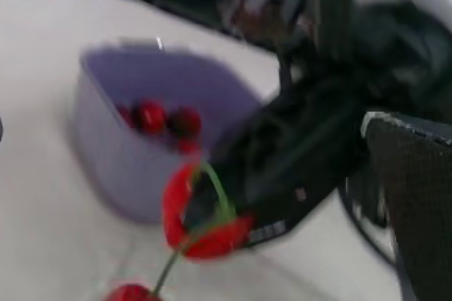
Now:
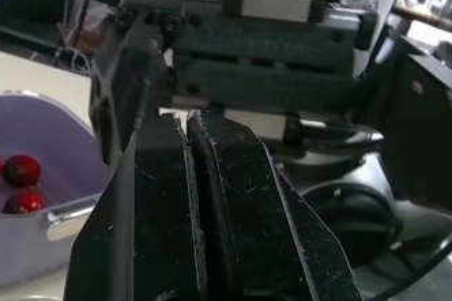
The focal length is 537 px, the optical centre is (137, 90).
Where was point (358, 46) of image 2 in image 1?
moved
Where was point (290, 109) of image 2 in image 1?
moved
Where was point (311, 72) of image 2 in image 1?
moved
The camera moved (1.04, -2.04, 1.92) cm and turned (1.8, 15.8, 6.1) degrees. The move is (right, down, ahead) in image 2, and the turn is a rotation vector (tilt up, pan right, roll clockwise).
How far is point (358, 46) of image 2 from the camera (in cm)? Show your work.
Match in image 1: it moved, so can't triangulate
Depth ≈ 15.4 cm
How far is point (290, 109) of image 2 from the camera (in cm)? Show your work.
Match in image 1: it moved, so can't triangulate
Depth ≈ 15.8 cm
